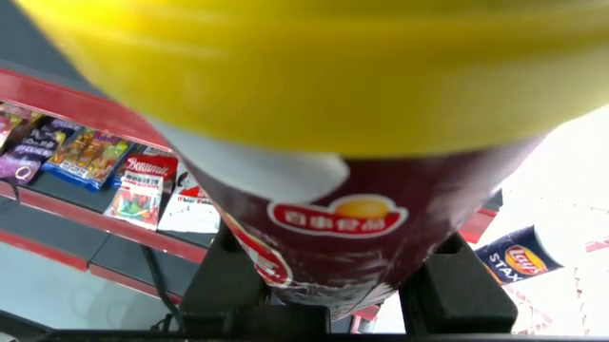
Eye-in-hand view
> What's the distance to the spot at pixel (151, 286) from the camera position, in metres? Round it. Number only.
1.01
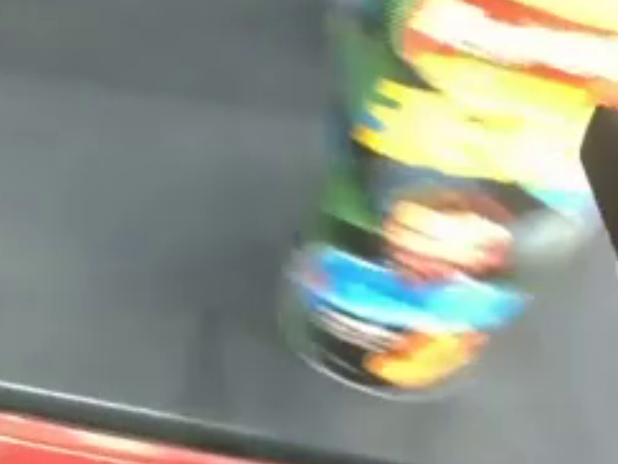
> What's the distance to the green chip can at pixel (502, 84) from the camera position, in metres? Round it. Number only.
0.16
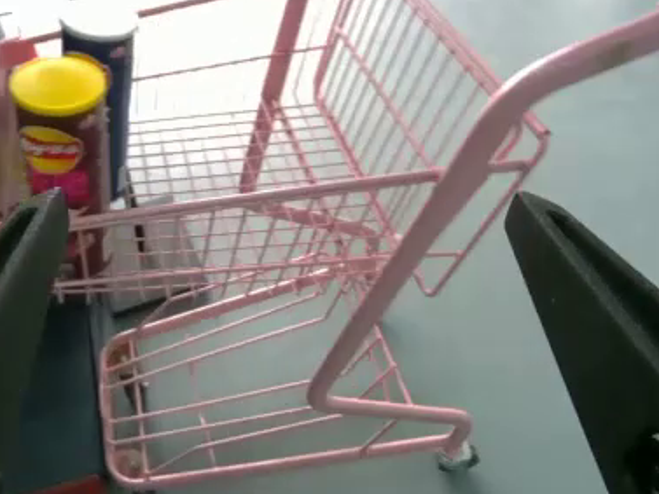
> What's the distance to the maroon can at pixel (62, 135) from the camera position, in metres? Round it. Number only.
0.40
